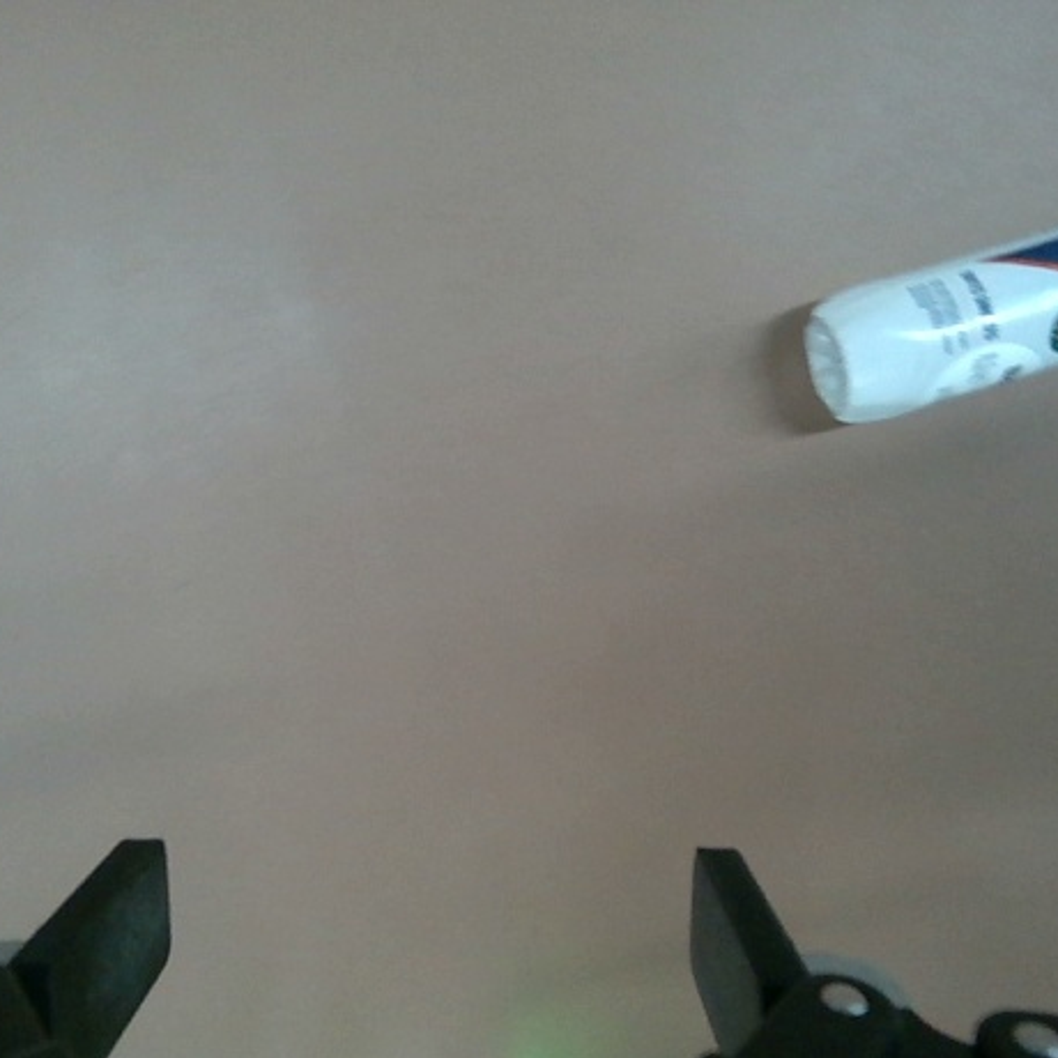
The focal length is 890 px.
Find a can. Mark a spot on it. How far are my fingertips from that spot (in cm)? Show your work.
Where the fingertips would meet: at (431, 898), depth ≈ 16.4 cm
Can: at (999, 311), depth ≈ 45.5 cm
Ahead = object depth - fingertip depth = 45.5 - 16.4 = 29.1 cm
Right of the fingertips ≈ 27.4 cm
Down from the fingertips ≈ -19.1 cm
Distance = sqrt(ahead^2 + right^2 + down^2) = sqrt(29.1^2 + 27.4^2 + (-19.1)^2) = 44.3 cm
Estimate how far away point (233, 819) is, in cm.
61.7
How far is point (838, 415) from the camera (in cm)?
49.8
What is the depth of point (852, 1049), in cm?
9.5
